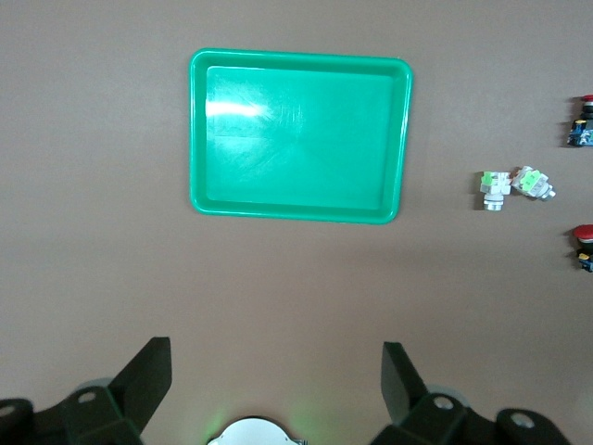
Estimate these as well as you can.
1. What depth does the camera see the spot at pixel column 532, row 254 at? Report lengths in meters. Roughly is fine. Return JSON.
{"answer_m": 0.62}
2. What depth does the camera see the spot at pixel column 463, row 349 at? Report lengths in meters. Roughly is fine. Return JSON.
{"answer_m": 0.66}
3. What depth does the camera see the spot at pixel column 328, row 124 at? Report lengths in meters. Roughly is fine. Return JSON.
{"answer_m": 0.57}
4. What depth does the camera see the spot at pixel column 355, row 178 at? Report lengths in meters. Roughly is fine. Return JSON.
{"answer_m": 0.59}
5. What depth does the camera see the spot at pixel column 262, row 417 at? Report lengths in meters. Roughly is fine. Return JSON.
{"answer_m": 0.70}
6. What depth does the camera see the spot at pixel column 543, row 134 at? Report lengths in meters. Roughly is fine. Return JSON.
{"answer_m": 0.58}
